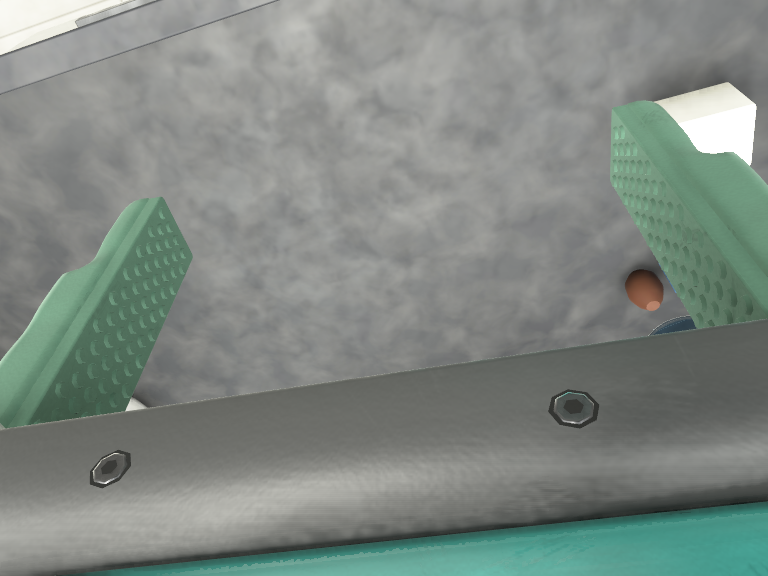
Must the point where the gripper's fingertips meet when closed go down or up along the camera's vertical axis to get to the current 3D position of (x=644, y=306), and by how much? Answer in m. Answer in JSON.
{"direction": "down", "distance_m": 0.045}

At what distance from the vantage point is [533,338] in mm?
745

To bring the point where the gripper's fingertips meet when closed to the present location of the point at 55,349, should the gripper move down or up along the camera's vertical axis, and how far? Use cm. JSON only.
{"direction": "down", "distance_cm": 3.7}

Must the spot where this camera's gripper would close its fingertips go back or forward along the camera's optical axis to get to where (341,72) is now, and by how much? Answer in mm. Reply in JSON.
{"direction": "forward", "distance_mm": 387}

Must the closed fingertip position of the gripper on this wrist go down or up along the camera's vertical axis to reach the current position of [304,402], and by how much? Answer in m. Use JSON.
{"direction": "down", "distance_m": 0.038}

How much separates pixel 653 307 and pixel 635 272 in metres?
0.045

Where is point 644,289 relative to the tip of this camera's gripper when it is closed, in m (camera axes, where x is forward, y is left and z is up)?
(0.496, -0.283, -0.027)

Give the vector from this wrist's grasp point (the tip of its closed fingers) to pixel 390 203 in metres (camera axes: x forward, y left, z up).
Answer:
(0.473, -0.007, 0.063)

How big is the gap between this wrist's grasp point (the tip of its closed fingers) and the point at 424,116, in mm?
437

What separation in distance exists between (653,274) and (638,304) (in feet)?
0.127

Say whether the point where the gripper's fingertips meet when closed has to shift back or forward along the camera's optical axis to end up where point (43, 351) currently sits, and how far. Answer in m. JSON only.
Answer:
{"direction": "back", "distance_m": 0.043}

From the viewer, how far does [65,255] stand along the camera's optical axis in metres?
0.670

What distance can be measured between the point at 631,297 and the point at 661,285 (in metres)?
0.033

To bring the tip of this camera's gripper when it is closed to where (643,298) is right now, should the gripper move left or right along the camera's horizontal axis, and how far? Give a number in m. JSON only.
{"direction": "right", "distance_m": 0.282}

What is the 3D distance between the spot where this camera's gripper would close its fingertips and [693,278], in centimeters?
7.6

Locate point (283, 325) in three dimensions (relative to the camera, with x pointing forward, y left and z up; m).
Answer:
(0.735, 0.124, -0.046)

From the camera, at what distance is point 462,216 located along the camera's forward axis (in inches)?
24.93

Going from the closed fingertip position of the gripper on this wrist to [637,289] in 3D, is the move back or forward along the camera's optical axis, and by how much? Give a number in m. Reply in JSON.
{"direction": "forward", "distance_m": 0.502}

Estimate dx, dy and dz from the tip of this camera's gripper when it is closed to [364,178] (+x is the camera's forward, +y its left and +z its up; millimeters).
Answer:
(455, 20, 86)

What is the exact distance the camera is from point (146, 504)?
6.1cm
